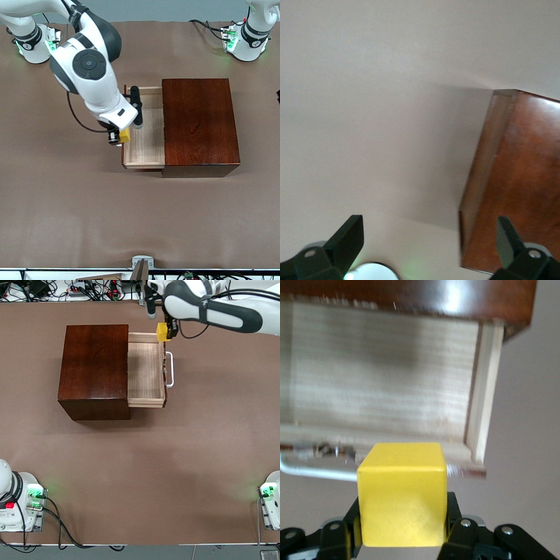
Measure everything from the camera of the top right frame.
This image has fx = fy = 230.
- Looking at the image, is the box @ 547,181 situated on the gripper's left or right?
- right
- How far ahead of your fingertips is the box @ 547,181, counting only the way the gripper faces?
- Around 22.1cm forward.
